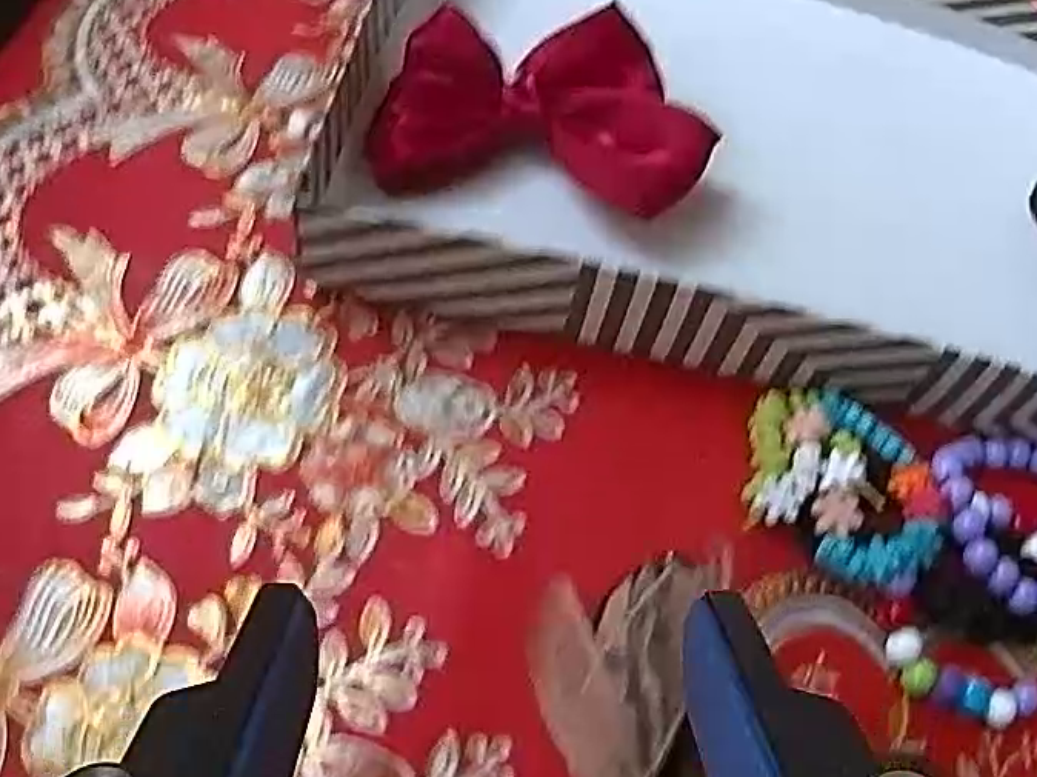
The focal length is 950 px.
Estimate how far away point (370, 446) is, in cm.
25.1
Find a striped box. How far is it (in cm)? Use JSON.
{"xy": [393, 262], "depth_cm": 25.4}
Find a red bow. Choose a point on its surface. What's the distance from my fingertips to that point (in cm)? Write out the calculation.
Where the fingertips would meet: at (493, 639), depth ≈ 13.1 cm
Red bow: at (588, 88), depth ≈ 29.8 cm
Ahead = object depth − fingertip depth = 29.8 − 13.1 = 16.7 cm
Right of the fingertips ≈ 3.1 cm
Down from the fingertips ≈ -13.3 cm
Distance = √(ahead² + right² + down²) = √(16.7² + 3.1² + (-13.3)²) = 21.6 cm
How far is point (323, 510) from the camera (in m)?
0.240
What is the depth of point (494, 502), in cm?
24.5
